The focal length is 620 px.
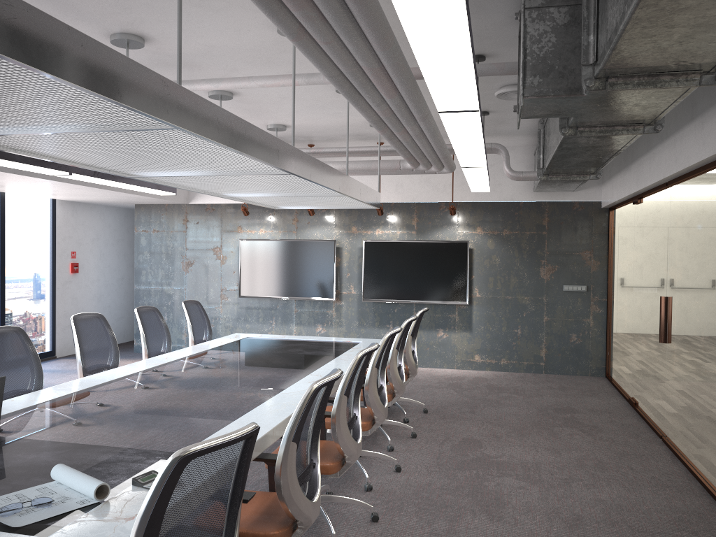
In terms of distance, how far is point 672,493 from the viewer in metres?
4.53

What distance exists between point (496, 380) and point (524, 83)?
18.6 ft

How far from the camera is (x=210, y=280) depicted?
10290 millimetres

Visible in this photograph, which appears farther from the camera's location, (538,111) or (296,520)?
(538,111)

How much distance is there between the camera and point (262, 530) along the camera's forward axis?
281cm

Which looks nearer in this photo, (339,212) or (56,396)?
(56,396)

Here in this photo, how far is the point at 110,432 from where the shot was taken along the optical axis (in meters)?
3.34

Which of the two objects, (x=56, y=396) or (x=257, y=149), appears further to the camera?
(x=56, y=396)

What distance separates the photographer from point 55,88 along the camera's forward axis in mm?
2267

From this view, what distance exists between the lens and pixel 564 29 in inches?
145

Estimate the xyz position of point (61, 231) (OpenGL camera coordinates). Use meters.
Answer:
(-4.81, 0.60, -10.07)

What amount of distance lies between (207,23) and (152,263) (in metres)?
6.78

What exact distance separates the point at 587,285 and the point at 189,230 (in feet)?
20.8

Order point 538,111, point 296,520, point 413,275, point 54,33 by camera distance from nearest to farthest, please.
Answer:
point 54,33, point 296,520, point 538,111, point 413,275

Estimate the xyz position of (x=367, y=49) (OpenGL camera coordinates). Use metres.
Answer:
(0.05, 1.17, -3.33)

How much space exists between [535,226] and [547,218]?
0.21 meters

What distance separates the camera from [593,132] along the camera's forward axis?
4515 millimetres

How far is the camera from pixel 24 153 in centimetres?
371

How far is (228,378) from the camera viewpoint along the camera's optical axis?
4.82m

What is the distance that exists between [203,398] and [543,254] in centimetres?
631

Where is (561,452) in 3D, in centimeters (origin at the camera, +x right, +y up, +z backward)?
(180, -162, -548)

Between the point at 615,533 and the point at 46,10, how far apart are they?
16.6ft

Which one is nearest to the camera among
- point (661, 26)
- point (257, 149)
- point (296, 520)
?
point (661, 26)
